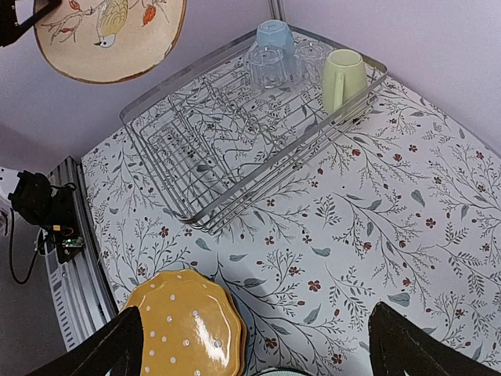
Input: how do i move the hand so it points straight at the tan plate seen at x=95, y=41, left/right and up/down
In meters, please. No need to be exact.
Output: 0.19 left and 0.14 up
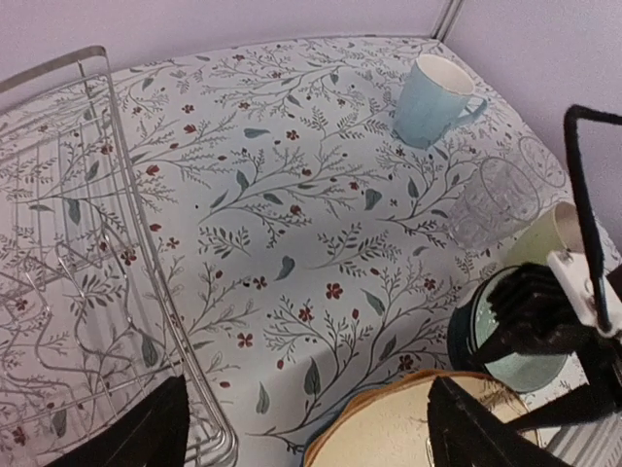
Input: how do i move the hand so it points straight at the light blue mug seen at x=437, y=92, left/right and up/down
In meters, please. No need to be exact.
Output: 0.14 right and 0.08 up
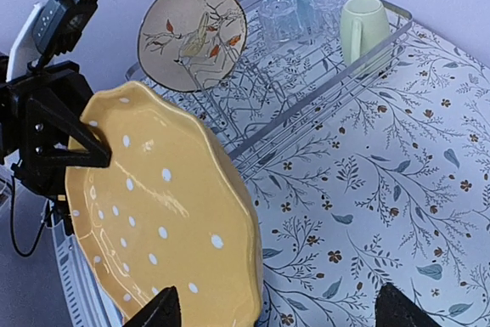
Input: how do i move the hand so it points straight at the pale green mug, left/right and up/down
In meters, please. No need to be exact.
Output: 0.13 right and 0.10 up
